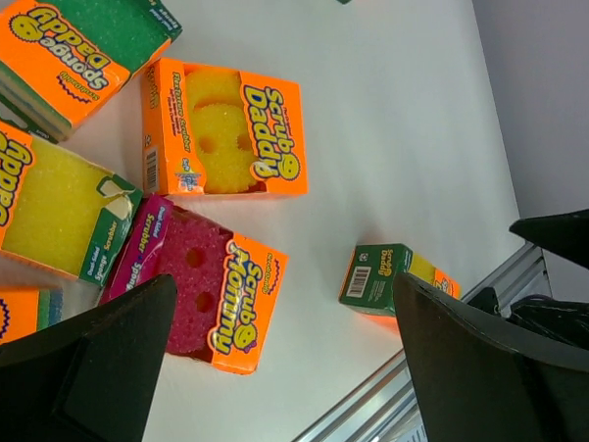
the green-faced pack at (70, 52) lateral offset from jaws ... left: 13.4 centimeters
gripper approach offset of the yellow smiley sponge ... 18.1 centimeters
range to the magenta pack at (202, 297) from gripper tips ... 15.7 centimeters
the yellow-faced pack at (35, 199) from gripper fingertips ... 17.1 centimeters
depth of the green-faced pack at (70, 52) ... 23.7 centimeters
